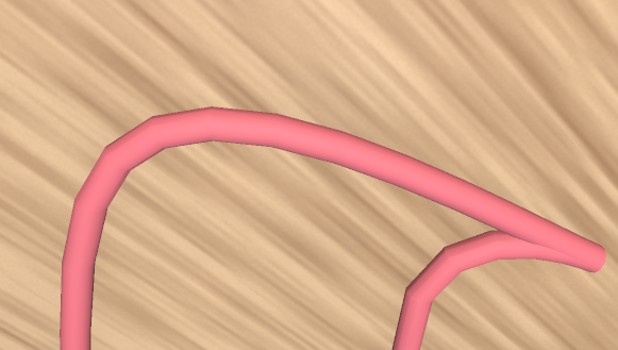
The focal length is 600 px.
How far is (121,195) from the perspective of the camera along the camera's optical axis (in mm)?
127

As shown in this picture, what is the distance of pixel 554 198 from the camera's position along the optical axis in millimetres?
131

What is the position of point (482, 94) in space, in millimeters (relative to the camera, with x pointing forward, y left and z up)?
(118, -35, 16)

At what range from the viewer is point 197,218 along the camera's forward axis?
130 millimetres

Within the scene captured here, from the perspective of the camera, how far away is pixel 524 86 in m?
0.118

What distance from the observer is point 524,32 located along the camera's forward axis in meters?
0.113

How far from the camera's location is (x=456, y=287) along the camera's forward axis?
0.464 feet

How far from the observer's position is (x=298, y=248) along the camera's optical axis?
0.135 m

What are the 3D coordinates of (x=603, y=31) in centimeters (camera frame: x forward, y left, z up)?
(11.3, -5.6, 2.7)

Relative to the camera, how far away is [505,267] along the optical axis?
13.9 cm

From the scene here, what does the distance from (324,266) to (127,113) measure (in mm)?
55

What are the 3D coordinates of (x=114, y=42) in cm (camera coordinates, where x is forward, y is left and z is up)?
(11.1, 3.6, 2.5)

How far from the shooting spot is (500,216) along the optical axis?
0.409 feet
